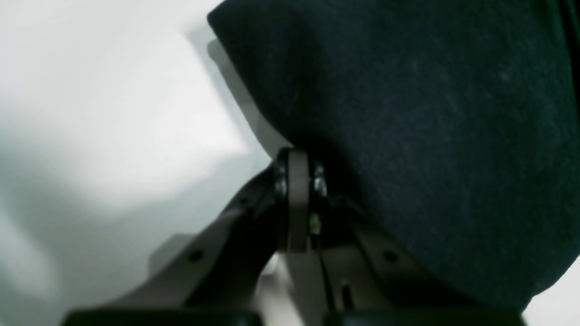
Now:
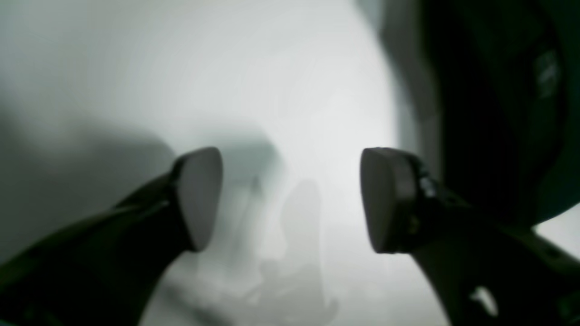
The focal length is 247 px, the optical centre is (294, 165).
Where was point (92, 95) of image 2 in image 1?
out of view
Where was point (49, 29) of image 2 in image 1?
out of view
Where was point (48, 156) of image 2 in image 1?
out of view
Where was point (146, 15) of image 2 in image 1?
out of view
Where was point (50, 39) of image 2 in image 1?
out of view
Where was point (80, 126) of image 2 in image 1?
out of view
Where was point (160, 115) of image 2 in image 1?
out of view
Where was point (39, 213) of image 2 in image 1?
out of view
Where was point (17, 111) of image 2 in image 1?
out of view
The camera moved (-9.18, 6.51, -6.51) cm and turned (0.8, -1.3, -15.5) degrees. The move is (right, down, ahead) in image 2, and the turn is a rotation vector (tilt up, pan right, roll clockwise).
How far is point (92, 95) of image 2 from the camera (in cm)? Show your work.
In image 1: out of view, so can't triangulate
Depth ≈ 15.3 cm
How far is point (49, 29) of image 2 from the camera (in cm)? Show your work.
In image 1: out of view, so can't triangulate
Depth ≈ 15.1 cm
